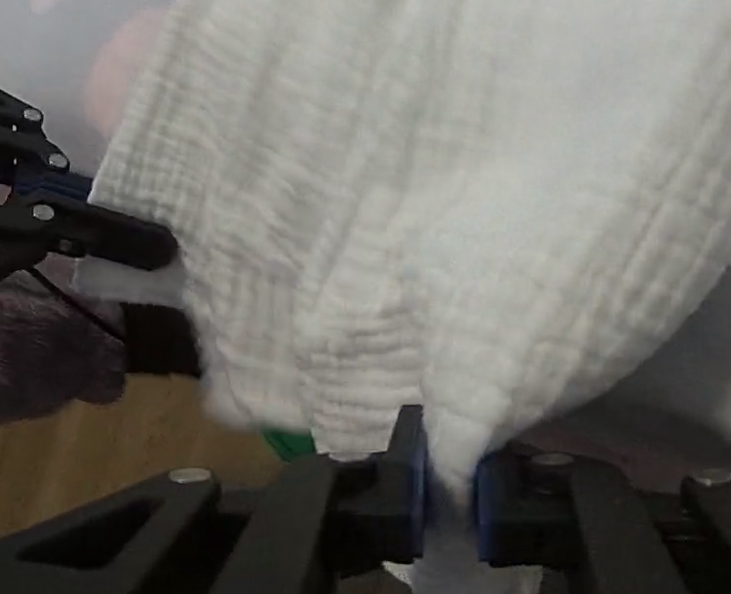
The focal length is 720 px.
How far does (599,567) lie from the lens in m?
0.066

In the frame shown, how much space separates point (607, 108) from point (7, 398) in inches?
13.54

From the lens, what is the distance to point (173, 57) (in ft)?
0.790

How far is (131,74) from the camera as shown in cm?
32.6

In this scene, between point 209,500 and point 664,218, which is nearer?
point 209,500

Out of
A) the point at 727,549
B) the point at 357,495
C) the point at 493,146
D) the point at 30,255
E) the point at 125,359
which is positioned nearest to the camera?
the point at 727,549

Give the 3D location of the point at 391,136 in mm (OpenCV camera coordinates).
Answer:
(6, -40, 178)

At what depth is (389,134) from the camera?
0.585 ft

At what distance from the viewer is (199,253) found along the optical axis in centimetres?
24.5

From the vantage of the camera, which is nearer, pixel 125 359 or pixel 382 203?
pixel 382 203

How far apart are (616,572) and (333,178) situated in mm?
138

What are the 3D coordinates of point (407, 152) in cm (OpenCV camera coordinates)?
(1.0, -3.5, 17.4)

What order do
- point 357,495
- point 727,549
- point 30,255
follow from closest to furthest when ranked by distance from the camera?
1. point 727,549
2. point 357,495
3. point 30,255

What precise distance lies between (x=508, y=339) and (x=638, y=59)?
6.3cm

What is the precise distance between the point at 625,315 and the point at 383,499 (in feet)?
0.183

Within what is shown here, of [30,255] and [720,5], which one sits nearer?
[720,5]

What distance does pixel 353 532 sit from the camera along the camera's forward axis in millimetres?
88

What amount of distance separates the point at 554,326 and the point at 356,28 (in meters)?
0.109

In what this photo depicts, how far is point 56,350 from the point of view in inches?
14.46

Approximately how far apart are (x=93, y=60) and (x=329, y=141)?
0.759 ft

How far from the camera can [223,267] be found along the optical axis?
0.778 feet

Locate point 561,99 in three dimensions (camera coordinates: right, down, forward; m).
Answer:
(0.041, -0.042, 0.147)

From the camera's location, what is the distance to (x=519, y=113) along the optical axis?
156mm
